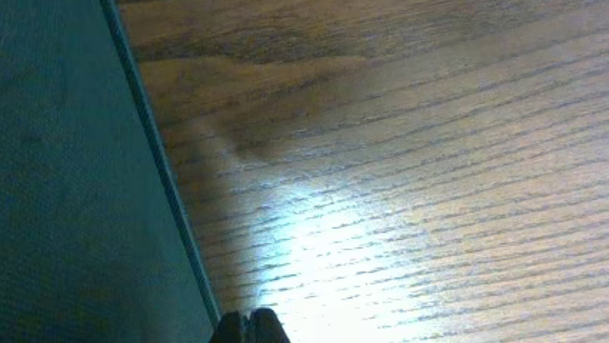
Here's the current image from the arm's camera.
The actual distance between point x=330, y=50 and point x=265, y=116 is close to 23 mm.
Of the two, point x=605, y=42 and point x=330, y=335, the one nearest the camera is point x=605, y=42.
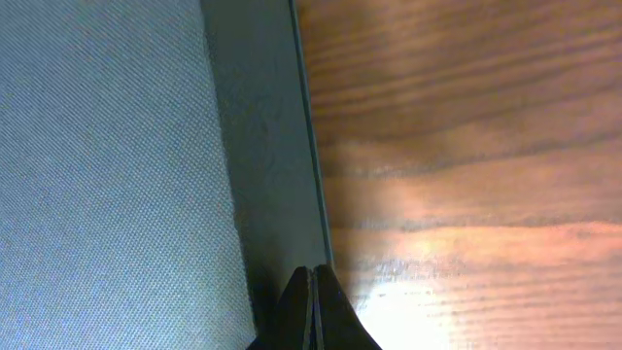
The actual distance between point x=535, y=321 and point x=412, y=284 is close to 51 mm.
Of the two, point x=79, y=282 and point x=446, y=269, the one nearest the camera is point x=79, y=282.
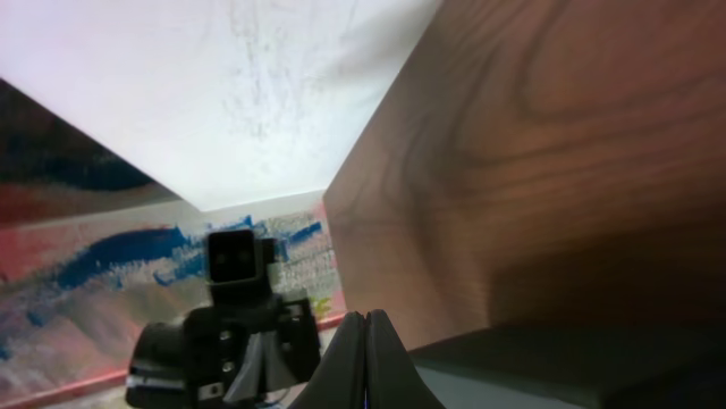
The actual distance between point x=241, y=145 and point x=606, y=21 is close to 533 mm.
Of the two, point x=241, y=145 and point x=208, y=222, the one nearest the camera is point x=241, y=145.
